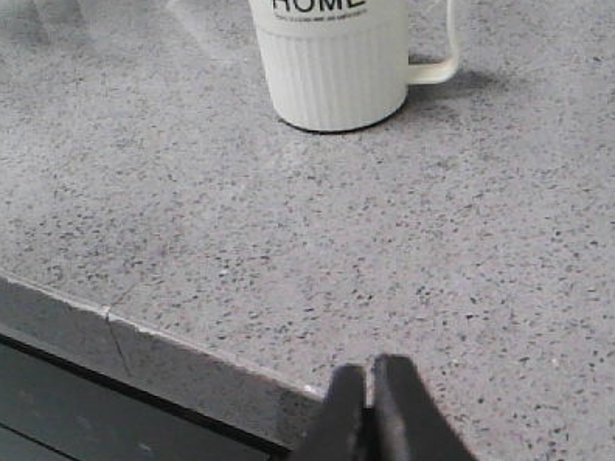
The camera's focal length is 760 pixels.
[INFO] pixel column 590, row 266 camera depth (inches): 11.1
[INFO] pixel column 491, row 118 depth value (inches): 14.8
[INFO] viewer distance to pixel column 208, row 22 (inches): 20.9
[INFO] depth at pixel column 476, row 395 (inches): 9.6
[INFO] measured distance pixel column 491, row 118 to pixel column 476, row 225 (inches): 3.5
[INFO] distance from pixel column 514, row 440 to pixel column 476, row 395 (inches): 0.8
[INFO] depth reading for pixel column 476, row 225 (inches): 12.3
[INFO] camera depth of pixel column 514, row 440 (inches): 9.0
